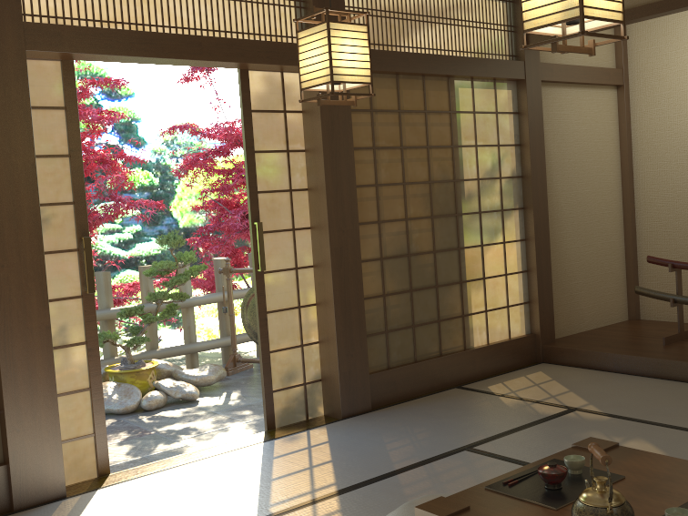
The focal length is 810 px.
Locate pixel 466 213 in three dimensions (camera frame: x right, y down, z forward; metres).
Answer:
(0.91, -0.33, 6.00)

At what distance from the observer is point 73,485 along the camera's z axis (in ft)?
13.9

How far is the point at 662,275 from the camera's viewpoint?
7128 mm

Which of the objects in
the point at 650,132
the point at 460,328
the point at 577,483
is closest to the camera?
the point at 577,483

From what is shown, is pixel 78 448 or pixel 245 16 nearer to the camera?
pixel 78 448

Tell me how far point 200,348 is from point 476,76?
3.55 metres

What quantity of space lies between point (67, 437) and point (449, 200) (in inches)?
121

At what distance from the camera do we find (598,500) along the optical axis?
2256 mm

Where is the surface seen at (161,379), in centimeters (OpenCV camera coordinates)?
(-155, 102, 681)

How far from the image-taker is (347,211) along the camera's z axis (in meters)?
5.17

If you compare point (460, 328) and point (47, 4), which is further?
point (460, 328)

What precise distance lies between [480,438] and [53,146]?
2.81 meters

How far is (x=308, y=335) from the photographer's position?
17.2ft

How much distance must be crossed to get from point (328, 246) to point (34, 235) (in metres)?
1.84

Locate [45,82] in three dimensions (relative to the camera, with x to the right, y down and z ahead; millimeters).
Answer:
(-1551, -911, 4142)

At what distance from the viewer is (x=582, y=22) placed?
7.67 feet

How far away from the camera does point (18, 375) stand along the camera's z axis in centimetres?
388

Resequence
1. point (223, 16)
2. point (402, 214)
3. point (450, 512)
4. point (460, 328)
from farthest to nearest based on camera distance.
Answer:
point (460, 328) → point (402, 214) → point (223, 16) → point (450, 512)

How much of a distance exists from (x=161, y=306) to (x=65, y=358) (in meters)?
3.05

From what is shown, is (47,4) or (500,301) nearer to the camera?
(47,4)

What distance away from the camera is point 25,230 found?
3.89 m

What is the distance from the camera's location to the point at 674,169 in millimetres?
6939

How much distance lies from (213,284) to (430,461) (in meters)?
5.28
